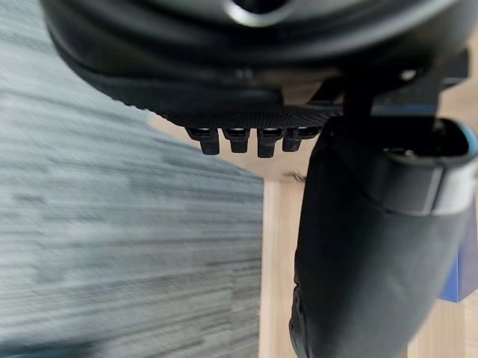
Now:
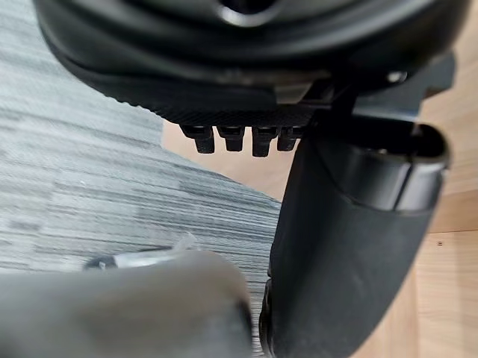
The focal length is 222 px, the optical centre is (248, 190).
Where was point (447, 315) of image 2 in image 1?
hidden
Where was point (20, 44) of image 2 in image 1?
out of view
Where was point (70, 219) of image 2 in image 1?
[70, 191]
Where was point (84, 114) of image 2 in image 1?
[66, 91]
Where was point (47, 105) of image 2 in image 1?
[27, 81]
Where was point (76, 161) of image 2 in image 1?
[66, 137]
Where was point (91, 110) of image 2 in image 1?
[72, 87]
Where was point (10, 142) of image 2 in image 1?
out of view
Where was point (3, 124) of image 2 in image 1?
out of view
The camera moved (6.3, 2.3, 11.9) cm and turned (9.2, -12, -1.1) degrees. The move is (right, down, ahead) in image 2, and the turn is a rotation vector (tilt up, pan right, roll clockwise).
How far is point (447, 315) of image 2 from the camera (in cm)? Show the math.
In image 1: hidden, so can't triangulate
Depth by eye ≈ 55.3 cm
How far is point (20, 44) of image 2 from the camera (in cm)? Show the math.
In image 1: out of view, so can't triangulate
Depth by eye ≈ 45.3 cm
